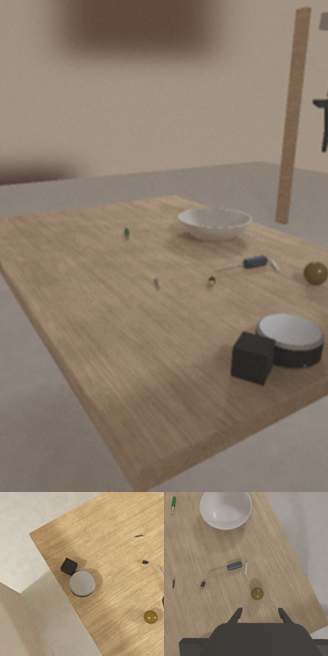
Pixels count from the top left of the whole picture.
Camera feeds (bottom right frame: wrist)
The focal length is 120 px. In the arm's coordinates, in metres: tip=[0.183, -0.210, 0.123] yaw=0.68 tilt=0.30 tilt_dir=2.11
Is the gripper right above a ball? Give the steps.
Ball: at (257, 593)
Where the gripper would land: (257, 600)
Error right in the image ≈ 0.000 m
Error up in the image ≈ 0.019 m
Image right, in the arm's axes = (cos(yaw), sin(yaw)) = (cos(0.68), sin(0.68)) = (0.778, 0.629)
Image up, in the arm's axes = (-sin(yaw), cos(yaw)) = (-0.629, 0.778)
Move = error right * image right + error up * image up = 0.000 * (0.778, 0.629) + 0.019 * (-0.629, 0.778) = (-0.012, 0.015) m
Goal = tip + move = (0.183, -0.210) + (-0.012, 0.015) = (0.171, -0.195) m
Length of the move = sqrt((-0.012)^2 + 0.015^2) = 0.019 m
Lined up (within 0.02 m)? 0.019 < 0.02, so yes
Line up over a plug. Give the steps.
Plug: at (246, 567)
Where the gripper would land: (257, 600)
Error right in the image ≈ -0.038 m
Error up in the image ≈ 0.108 m
Image right, in the arm's axes = (cos(yaw), sin(yaw)) = (cos(0.68), sin(0.68)) = (0.778, 0.629)
Image up, in the arm's axes = (-sin(yaw), cos(yaw)) = (-0.629, 0.778)
Move = error right * image right + error up * image up = -0.038 * (0.778, 0.629) + 0.108 * (-0.629, 0.778) = (-0.097, 0.060) m
Goal = tip + move = (0.183, -0.210) + (-0.097, 0.060) = (0.086, -0.150) m
Length of the move = sqrt((-0.097)^2 + 0.060^2) = 0.114 m
Lined up before moving (within 0.02 m)? 0.114 >= 0.02, so no
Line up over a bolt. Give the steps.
Bolt: at (173, 582)
Where the gripper would land: (257, 600)
Error right in the image ≈ -0.280 m
Error up in the image ≈ 0.056 m
Image right, in the arm's axes = (cos(yaw), sin(yaw)) = (cos(0.68), sin(0.68)) = (0.778, 0.629)
Image up, in the arm's axes = (-sin(yaw), cos(yaw)) = (-0.629, 0.778)
Move = error right * image right + error up * image up = -0.280 * (0.778, 0.629) + 0.056 * (-0.629, 0.778) = (-0.253, -0.133) m
Goal = tip + move = (0.183, -0.210) + (-0.253, -0.133) = (-0.070, -0.343) m
Length of the move = sqrt((-0.253)^2 + (-0.133)^2) = 0.286 m
Lined up before moving (within 0.02 m)? 0.286 >= 0.02, so no
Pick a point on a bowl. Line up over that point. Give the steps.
Bowl: at (225, 509)
Where the gripper would land: (257, 600)
Error right in the image ≈ -0.119 m
Error up in the image ≈ 0.333 m
Image right, in the arm's axes = (cos(yaw), sin(yaw)) = (cos(0.68), sin(0.68)) = (0.778, 0.629)
Image up, in the arm's axes = (-sin(yaw), cos(yaw)) = (-0.629, 0.778)
Move = error right * image right + error up * image up = -0.119 * (0.778, 0.629) + 0.333 * (-0.629, 0.778) = (-0.302, 0.184) m
Goal = tip + move = (0.183, -0.210) + (-0.302, 0.184) = (-0.119, -0.026) m
Length of the move = sqrt((-0.302)^2 + 0.184^2) = 0.354 m
Lined up before moving (within 0.02 m)? 0.354 >= 0.02, so no
